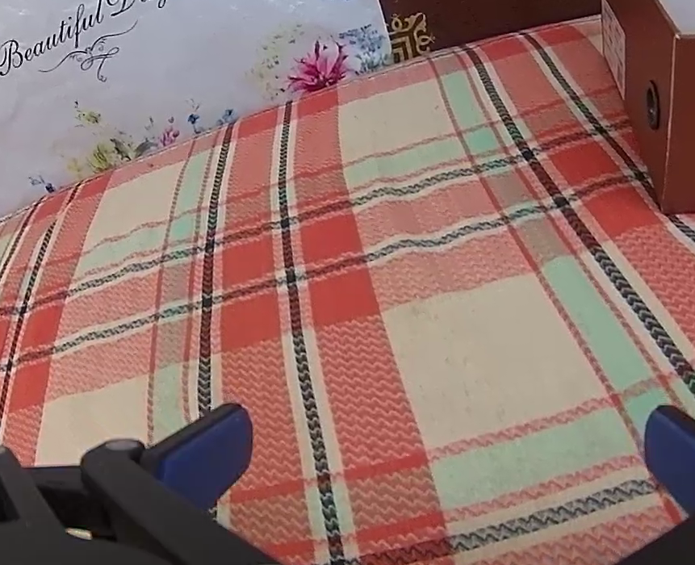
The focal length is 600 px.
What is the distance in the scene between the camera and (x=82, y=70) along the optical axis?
44.5 cm

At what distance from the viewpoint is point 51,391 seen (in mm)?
312

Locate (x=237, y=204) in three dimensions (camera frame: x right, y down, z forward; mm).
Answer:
(-71, -49, 381)

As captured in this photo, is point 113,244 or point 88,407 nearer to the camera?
point 88,407

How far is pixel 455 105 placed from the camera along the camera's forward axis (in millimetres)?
393

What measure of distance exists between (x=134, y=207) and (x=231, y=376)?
0.198 metres

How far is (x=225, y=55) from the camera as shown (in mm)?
459

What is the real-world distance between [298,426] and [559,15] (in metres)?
0.414

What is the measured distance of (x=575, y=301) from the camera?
25.5 centimetres

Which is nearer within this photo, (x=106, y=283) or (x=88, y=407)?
(x=88, y=407)

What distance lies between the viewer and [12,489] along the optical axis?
7.9 cm

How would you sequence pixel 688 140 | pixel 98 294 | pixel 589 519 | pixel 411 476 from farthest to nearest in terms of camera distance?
pixel 98 294 → pixel 688 140 → pixel 411 476 → pixel 589 519

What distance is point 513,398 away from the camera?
229 millimetres

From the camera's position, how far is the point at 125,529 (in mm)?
80

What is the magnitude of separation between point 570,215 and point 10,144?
1.540ft

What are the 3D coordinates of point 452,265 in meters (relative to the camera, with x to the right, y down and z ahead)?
(0.051, -0.008, 0.293)

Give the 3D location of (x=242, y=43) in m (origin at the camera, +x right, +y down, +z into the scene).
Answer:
(-0.089, -0.190, 0.454)

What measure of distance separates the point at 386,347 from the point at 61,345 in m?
0.204

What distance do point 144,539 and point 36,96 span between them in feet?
1.597

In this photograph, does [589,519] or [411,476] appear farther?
[411,476]

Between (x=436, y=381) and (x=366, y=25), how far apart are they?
0.327 m

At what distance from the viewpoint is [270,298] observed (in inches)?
12.24

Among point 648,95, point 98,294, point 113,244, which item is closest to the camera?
point 648,95
